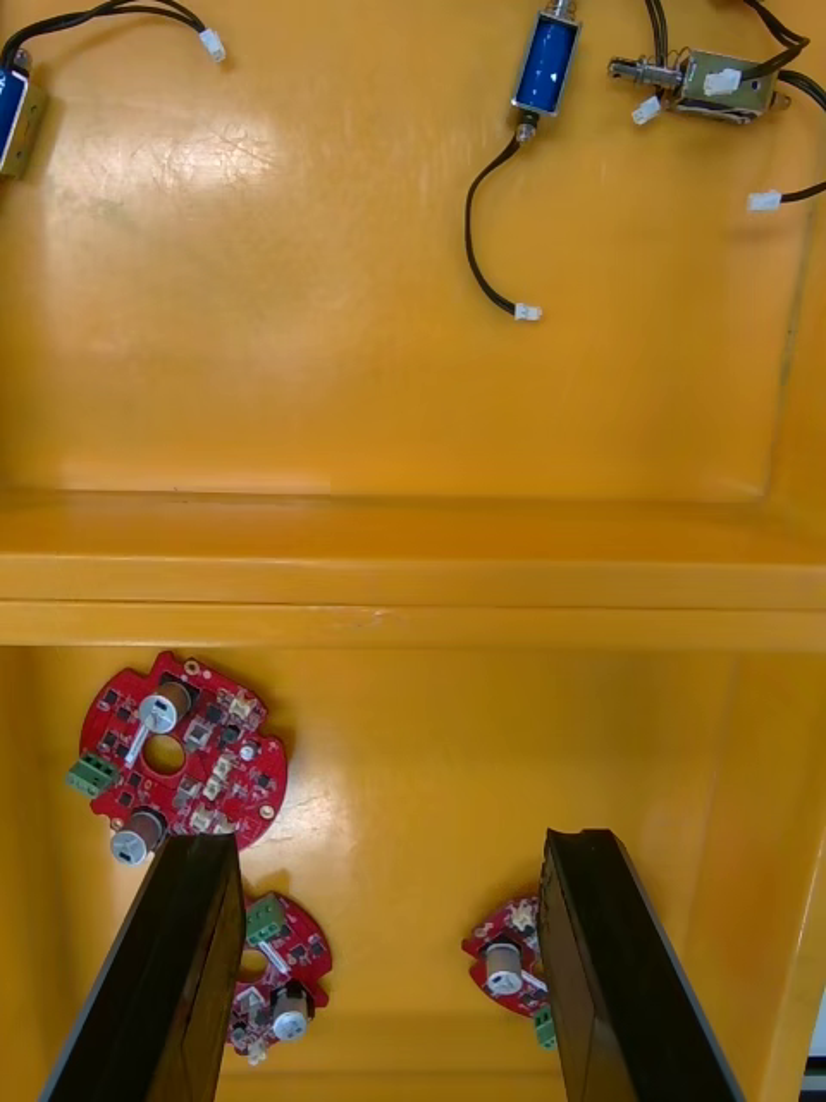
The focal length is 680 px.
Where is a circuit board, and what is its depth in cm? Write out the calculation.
Location: (228, 770)
Opposite edges: (81, 732), (286, 762)
Apparent span = √((286 − 81)² + (762 − 732)²) = 207 px
Real span ≈ 9.0 cm
Depth = focal length × real span / apparent span = 680 × 9.0 / 207 = 29.6 cm
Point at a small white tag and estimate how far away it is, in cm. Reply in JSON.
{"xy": [649, 109], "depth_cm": 22.0}
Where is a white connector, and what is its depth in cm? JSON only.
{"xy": [210, 40], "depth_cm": 21.3}
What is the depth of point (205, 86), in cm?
22.5
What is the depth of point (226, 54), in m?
0.222
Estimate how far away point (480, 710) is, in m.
0.291
